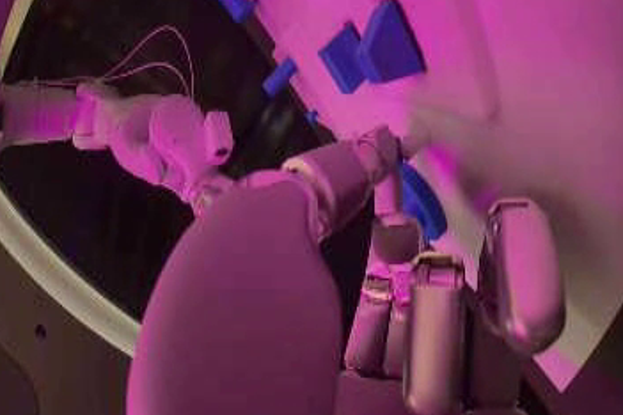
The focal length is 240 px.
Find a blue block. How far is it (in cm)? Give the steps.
Position in the image: (389, 50)
Edges: (371, 14), (399, 78)
Size in pixels = √((399 − 371)² + (78 − 14)²) = 70 px
Actual size ≈ 1.8 cm
Depth = focal length × actual size ÷ size in pixels = 240 × 1.8 ÷ 70 = 6.2 cm
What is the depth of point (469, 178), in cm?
9.9
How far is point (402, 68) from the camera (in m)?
0.07
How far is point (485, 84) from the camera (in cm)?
5.4
